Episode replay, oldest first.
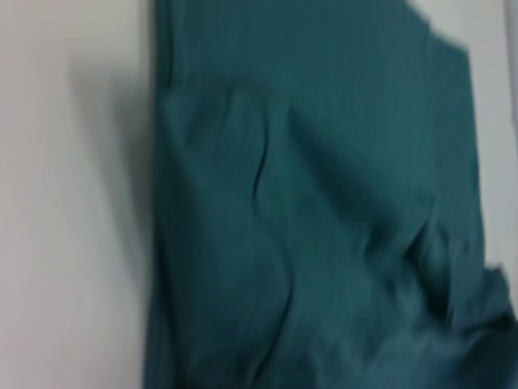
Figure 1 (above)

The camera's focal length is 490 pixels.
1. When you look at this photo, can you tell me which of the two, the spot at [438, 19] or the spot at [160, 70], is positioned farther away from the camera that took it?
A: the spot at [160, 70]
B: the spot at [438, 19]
B
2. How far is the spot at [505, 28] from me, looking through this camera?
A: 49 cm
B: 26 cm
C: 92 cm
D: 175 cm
C
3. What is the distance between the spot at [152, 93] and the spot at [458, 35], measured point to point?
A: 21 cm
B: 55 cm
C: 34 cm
B
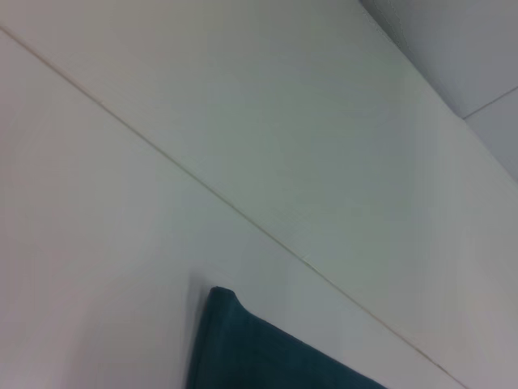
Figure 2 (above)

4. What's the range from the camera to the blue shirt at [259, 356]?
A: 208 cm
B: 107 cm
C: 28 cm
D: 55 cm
C
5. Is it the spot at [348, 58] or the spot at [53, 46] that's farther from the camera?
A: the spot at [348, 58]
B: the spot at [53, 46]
A
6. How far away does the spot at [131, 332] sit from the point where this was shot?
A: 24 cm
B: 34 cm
A
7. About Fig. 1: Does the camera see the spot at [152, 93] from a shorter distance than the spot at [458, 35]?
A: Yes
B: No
A
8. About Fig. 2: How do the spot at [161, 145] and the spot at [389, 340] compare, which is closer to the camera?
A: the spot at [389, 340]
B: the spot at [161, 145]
B
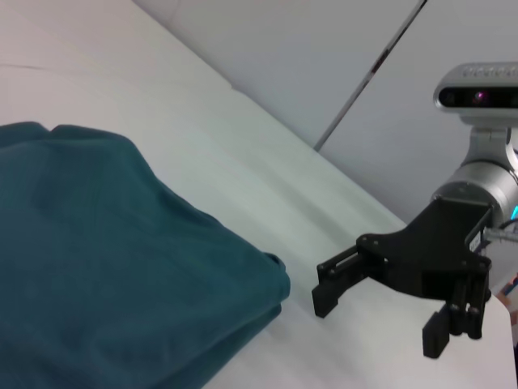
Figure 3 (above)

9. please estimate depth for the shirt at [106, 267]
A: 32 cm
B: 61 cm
A
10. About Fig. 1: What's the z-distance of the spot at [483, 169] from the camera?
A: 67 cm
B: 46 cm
A
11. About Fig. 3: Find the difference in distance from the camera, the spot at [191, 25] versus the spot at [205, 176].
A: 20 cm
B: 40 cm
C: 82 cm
B
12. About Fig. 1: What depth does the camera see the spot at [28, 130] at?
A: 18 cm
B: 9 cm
A
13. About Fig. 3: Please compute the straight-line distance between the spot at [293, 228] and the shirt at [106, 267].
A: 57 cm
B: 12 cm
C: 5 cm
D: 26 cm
D
